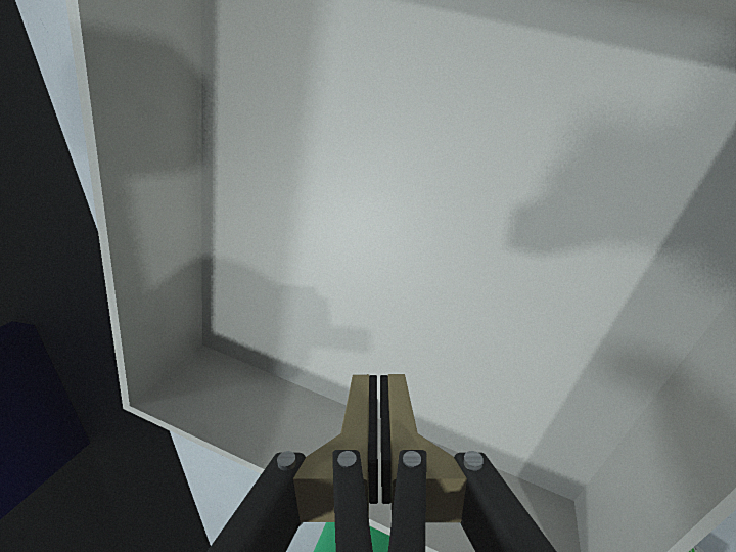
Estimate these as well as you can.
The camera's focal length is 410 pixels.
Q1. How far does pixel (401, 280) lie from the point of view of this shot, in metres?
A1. 0.217 metres

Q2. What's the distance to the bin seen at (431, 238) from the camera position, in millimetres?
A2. 202 millimetres

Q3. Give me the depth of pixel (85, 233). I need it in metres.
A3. 1.503 metres

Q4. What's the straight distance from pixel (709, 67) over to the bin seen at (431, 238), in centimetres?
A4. 11.9 centimetres

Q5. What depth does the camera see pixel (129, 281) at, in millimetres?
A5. 204 millimetres

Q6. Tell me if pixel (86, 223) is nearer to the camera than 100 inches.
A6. Yes

